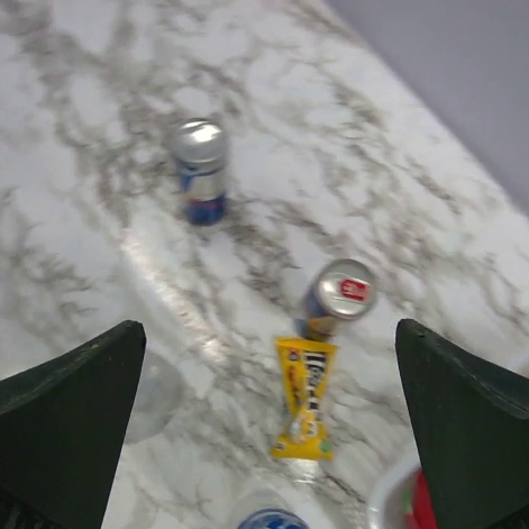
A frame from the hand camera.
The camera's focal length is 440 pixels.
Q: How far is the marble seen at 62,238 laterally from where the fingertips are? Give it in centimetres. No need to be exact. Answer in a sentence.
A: The lateral shift required before the jaws line up with the marble seen at 62,238 is 23 cm to the left.
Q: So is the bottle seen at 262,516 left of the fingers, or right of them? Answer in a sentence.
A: For alignment with the bottle seen at 262,516, the direction of travel is left.
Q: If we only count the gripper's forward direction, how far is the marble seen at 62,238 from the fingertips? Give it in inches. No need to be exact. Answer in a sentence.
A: The approach depth from the fingertips to the marble seen at 62,238 is about 10 in.
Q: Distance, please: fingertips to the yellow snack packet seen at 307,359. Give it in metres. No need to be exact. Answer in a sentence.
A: The separation between the fingertips and the yellow snack packet seen at 307,359 measures 0.31 m.
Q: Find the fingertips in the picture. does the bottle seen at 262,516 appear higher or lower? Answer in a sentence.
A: The bottle seen at 262,516 is lower in the picture.
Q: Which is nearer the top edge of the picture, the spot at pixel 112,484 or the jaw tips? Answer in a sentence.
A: The jaw tips are nearer the top of the picture than the spot at pixel 112,484.
